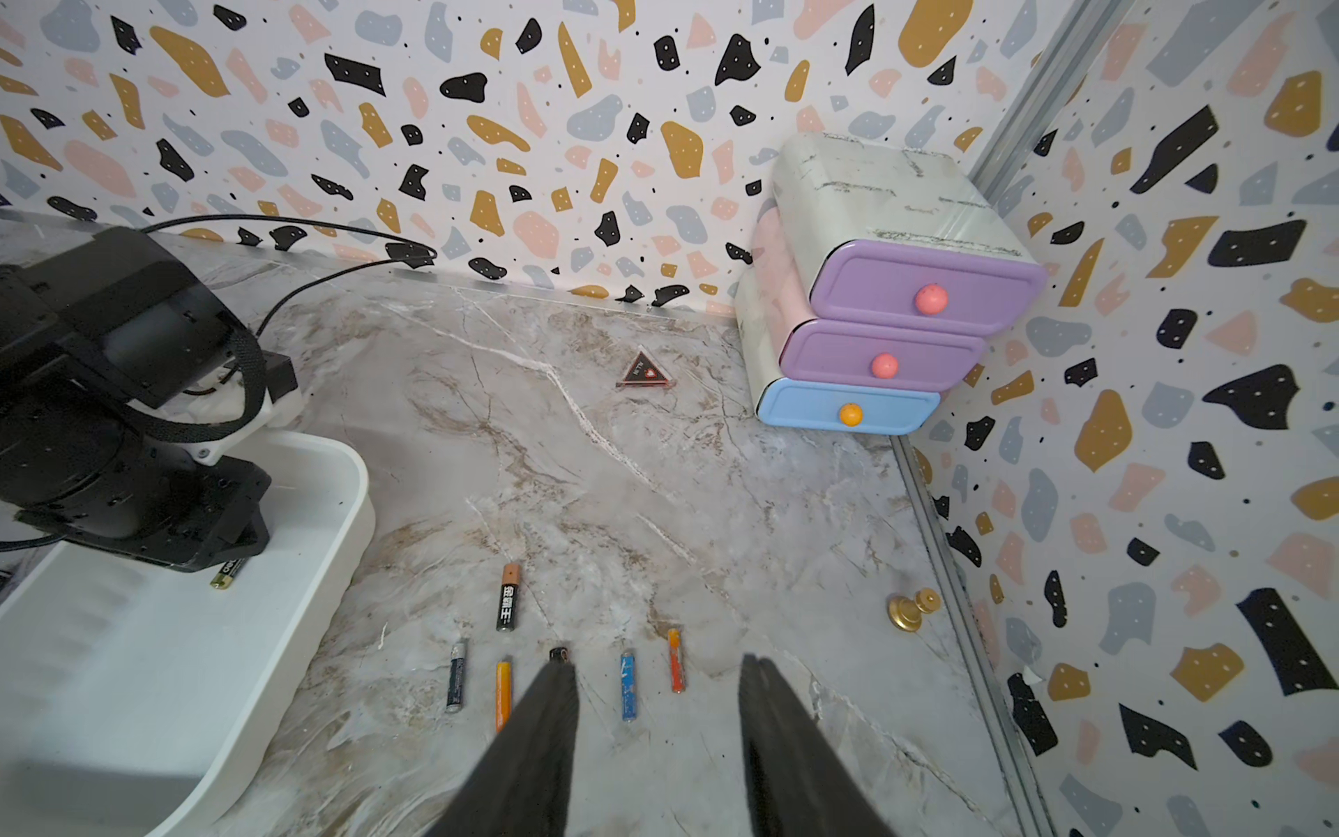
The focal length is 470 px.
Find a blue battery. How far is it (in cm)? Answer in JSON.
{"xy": [625, 664], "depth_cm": 36.4}
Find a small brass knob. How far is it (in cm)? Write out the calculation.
Pixel: (904, 608)
Endpoints: (894, 624), (930, 588)
Apparent span = √((930 − 894)² + (624 − 588)²) = 51 px
Actual span ≈ 4.6 cm
Depth = focal length × actual span ÷ apparent span = 470 × 4.6 ÷ 51 = 42.4 cm
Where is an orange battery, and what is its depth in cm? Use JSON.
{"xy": [676, 652], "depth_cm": 37.4}
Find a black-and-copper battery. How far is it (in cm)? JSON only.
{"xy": [513, 568], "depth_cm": 39.1}
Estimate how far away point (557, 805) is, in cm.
8.1
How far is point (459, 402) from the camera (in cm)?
49.6
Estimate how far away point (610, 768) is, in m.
0.330
